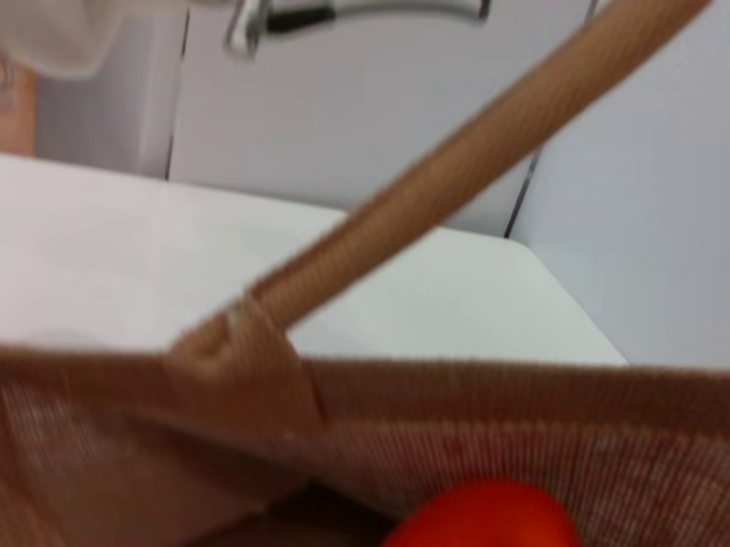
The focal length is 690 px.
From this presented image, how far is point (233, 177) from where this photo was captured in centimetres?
73.3

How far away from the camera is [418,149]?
747 mm

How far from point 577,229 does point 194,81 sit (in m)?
0.405

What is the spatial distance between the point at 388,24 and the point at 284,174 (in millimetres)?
186

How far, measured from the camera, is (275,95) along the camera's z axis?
2.285 feet

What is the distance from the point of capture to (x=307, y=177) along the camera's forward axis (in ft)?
2.445

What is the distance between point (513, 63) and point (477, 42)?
44 mm

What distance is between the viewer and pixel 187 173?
0.724m

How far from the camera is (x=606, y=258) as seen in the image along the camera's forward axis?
643 mm

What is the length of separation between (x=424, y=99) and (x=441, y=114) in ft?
0.080

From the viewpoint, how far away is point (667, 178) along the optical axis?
1.904ft

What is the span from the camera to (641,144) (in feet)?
2.029

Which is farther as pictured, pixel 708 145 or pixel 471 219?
pixel 471 219

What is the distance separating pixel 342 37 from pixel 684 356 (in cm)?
42.5

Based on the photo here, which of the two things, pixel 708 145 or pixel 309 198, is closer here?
pixel 708 145

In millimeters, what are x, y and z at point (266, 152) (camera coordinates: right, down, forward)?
(-112, -129, 725)

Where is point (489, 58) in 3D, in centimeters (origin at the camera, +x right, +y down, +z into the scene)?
(12.0, -22.3, 71.3)

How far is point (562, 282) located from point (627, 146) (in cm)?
14.8

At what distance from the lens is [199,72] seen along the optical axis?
2.218 feet

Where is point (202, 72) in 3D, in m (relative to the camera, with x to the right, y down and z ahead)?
(-0.166, -0.198, 0.676)
